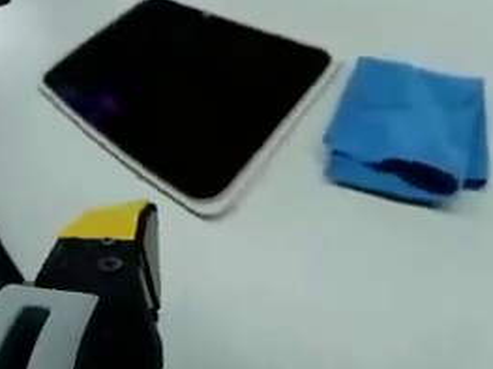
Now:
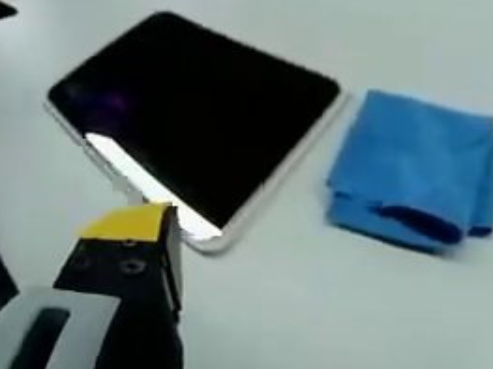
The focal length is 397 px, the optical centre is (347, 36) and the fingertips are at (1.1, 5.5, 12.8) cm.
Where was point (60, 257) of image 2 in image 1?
[43, 252]
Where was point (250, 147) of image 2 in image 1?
[246, 114]
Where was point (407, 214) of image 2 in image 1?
[404, 167]
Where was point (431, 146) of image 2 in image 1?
[423, 106]
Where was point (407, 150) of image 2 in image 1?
[400, 111]
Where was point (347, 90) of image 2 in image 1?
[338, 59]
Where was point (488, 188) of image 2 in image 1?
[479, 143]
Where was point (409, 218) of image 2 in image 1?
[406, 171]
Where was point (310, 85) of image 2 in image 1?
[301, 57]
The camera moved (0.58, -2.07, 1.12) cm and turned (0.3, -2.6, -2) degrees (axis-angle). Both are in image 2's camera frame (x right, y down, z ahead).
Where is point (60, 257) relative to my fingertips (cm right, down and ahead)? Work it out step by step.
Match in image 1: (43, 252)
Lens distortion: too large to triangulate
Depth ≈ 16.8 cm
Right of the camera ≈ -17.7 cm
Down from the camera ≈ 13.7 cm
Offset = (right, down, depth) - fingertips = (-17.7, 13.7, 16.8) - (1.1, 5.5, 12.8) = (-18.8, 8.2, 4.0) cm
Between the fingers? no
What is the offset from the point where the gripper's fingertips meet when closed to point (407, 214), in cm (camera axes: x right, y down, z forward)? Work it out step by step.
Match in image 1: (404, 167)
Lens distortion: too large to triangulate
Depth ≈ 20.0 cm
Right of the camera ≈ 3.3 cm
Down from the camera ≈ 9.8 cm
Offset = (right, down, depth) - fingertips = (3.3, 9.8, 20.0) - (1.1, 5.5, 12.8) = (2.2, 4.3, 7.2) cm
Between the fingers? no
